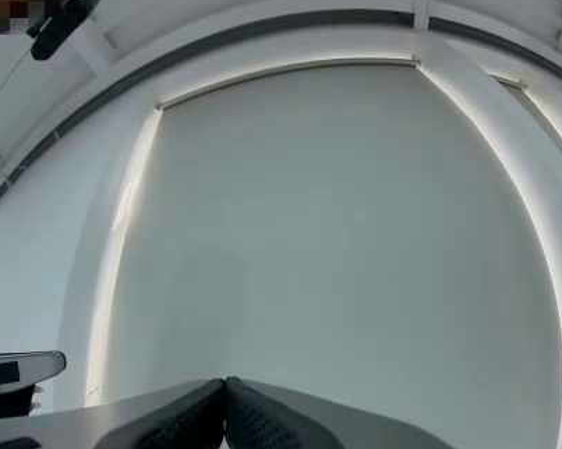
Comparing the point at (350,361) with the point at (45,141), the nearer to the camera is the point at (350,361).
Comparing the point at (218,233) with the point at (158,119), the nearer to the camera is the point at (218,233).
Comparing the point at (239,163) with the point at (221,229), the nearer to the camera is the point at (221,229).
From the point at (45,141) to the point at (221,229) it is 82.9 inches.
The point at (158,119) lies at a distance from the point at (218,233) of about 39.9 inches.
